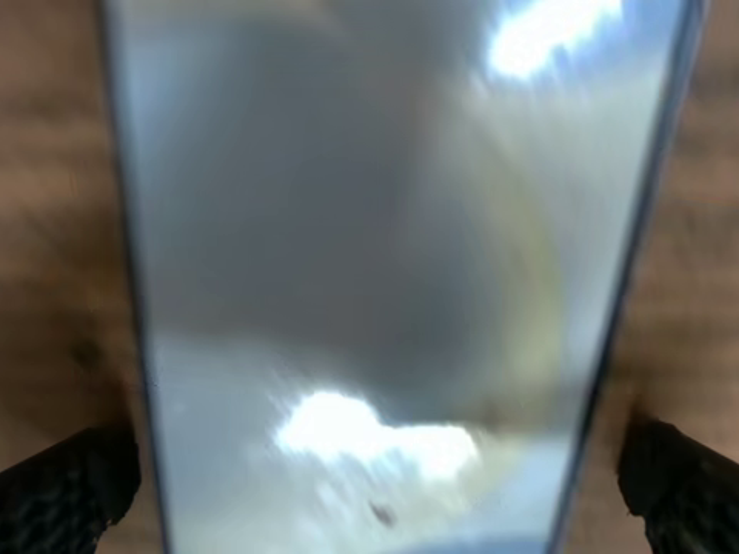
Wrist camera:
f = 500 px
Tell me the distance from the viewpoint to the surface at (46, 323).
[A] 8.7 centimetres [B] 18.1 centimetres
A
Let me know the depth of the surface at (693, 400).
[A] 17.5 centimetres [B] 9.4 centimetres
B
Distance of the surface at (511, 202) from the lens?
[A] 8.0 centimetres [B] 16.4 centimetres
A
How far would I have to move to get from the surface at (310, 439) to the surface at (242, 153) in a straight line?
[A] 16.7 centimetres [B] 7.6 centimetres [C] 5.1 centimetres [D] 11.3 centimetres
C
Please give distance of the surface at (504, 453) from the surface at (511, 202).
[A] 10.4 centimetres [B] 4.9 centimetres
B
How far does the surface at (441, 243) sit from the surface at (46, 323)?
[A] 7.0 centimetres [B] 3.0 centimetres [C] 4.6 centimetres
A
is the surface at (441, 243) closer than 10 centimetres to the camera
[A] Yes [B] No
A
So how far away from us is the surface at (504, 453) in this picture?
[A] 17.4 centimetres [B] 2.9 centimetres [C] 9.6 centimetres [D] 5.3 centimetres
C
